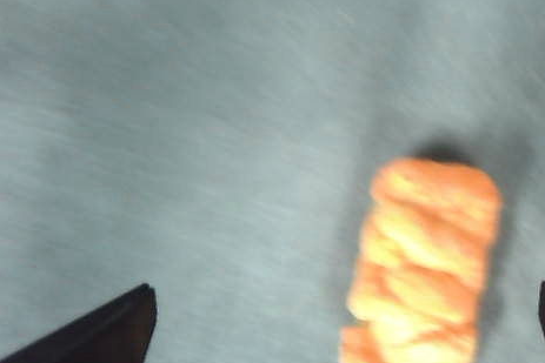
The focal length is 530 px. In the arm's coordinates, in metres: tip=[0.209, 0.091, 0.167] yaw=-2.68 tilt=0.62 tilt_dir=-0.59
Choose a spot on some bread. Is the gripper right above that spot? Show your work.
Bread: at (423, 280)
Spot straight below the gripper: (430, 281)
Gap right in the image ≈ -0.003 m
Gap up in the image ≈ 0.000 m
Image right, in the arm's axes = (cos(yaw), sin(yaw)) = (cos(-2.68), sin(-2.68)) = (-0.895, -0.445)
Image up, in the arm's axes = (-sin(yaw), cos(yaw)) = (0.445, -0.895)
Move = gap right × image right + gap up × image up = -0.003 × (-0.895, -0.445) + 0.000 × (0.445, -0.895) = (0.003, 0.001) m
Target = tip + move = (0.209, 0.091) + (0.003, 0.001) = (0.212, 0.092) m
Distance to move = √(0.003² + 0.001²) = 0.003 m
Lined up (within 0.02 m)? 0.003 < 0.02, so yes
